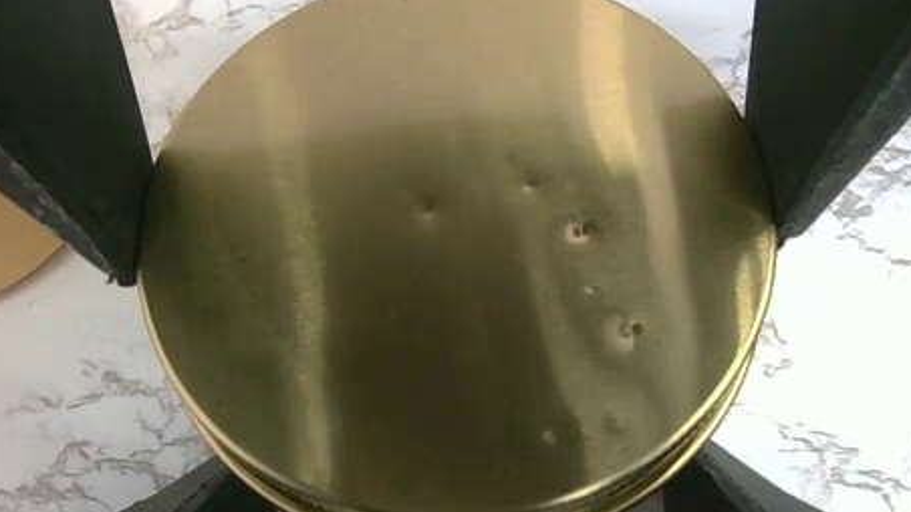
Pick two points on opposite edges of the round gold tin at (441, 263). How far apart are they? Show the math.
Physical span ≈ 7.8 cm
Edge pixels: (142, 263), (772, 263)
Apparent span = 772 - 142 = 630 px
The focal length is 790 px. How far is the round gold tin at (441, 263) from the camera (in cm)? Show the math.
Distance from the camera = focal length × physical span / apparent span = 790 × 7.8 / 630 = 9.8 cm
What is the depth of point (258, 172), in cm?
10.2
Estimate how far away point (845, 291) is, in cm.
16.6
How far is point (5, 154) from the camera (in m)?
0.07
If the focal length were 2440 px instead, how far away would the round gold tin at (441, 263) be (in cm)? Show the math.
Distance from the camera = focal length × physical span / apparent span = 2440 × 7.8 / 630 = 30.2 cm
